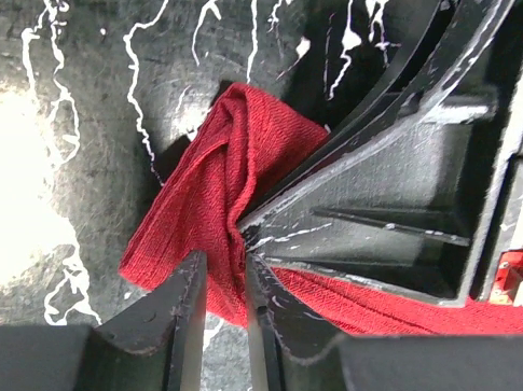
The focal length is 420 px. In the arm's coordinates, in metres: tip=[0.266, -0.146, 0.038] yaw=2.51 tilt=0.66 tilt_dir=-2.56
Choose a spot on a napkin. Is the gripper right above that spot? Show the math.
Napkin: pixel (210, 189)
Spot straight below the gripper: (210, 237)
Offset right in the image: about -0.004 m
Offset up in the image: about 0.024 m
Image right, in the arm's axes = (cos(yaw), sin(yaw)) = (cos(2.51), sin(2.51)) = (-0.807, 0.590)
Image up, in the arm's axes = (-sin(yaw), cos(yaw)) = (-0.590, -0.807)
Move = offset right * image right + offset up * image up = -0.004 * (-0.807, 0.590) + 0.024 * (-0.590, -0.807) = (-0.011, -0.022) m
Target = tip + move = (0.266, -0.146) + (-0.011, -0.022) = (0.255, -0.168) m
Distance to move = sqrt((-0.011)^2 + (-0.022)^2) = 0.025 m
Lined up (within 0.02 m)? 0.025 >= 0.02, so no
